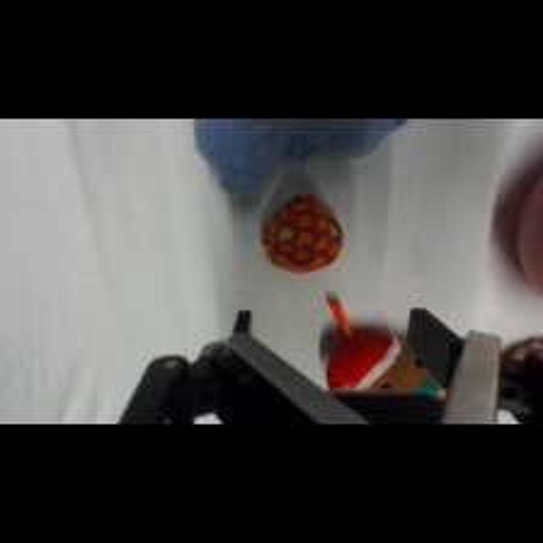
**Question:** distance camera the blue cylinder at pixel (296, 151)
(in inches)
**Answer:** 9 in

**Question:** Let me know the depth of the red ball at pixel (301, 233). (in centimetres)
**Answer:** 22 cm

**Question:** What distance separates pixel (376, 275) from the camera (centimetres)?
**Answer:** 29 cm

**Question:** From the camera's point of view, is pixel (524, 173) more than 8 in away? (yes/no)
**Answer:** yes

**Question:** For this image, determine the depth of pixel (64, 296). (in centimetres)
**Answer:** 30 cm

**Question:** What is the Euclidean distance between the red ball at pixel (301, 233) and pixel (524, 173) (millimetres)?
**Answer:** 207 mm

